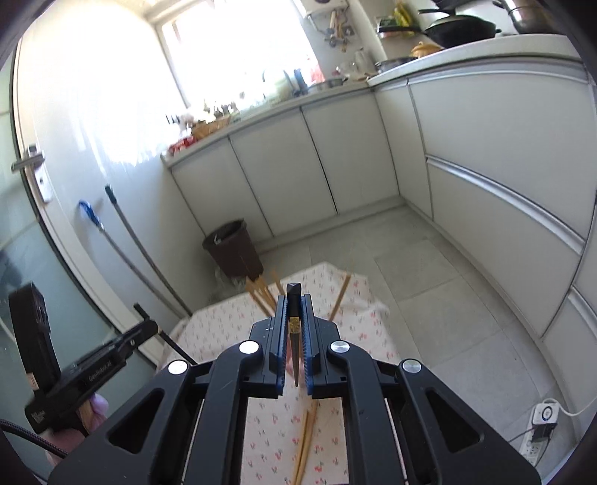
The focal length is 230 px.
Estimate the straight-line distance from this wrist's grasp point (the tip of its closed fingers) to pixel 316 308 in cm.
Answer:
43.2

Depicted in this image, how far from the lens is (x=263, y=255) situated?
143.1 cm

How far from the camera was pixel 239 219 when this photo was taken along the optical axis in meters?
1.247

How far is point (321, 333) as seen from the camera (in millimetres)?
84

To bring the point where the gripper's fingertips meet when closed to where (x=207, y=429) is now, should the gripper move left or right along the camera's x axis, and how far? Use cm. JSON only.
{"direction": "left", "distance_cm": 2.2}

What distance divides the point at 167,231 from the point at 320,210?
0.841 meters

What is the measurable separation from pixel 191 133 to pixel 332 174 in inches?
34.75

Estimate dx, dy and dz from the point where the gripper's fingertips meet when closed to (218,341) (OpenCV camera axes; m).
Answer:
(-0.206, 0.219, 0.431)

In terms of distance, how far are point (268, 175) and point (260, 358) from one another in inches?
47.30

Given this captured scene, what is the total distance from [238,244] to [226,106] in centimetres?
114.6

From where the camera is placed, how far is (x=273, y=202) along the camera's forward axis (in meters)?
1.271

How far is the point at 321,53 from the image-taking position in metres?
1.240

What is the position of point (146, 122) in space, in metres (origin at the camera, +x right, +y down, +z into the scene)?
(-0.840, -0.705, 0.962)

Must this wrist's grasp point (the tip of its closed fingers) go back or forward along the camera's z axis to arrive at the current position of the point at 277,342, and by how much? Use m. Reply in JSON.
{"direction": "back", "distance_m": 0.050}

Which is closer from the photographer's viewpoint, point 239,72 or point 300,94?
point 300,94

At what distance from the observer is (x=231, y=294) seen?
1.128 meters

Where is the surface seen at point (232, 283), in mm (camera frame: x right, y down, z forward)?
(-321, 192, 1153)

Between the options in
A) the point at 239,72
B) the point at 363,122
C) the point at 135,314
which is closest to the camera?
the point at 135,314

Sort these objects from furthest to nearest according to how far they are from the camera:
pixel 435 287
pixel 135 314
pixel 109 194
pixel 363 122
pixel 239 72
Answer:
pixel 239 72 > pixel 363 122 > pixel 435 287 > pixel 135 314 > pixel 109 194

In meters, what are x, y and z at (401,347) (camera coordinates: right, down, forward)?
(0.336, 0.317, 0.618)

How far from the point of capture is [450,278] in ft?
2.420

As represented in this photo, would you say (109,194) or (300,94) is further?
(300,94)

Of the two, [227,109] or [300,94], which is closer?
[300,94]

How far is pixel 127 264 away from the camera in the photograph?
24.83 inches

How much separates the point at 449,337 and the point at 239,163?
4.000ft

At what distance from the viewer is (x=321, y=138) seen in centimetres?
109.6

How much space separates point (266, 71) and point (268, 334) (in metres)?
1.598
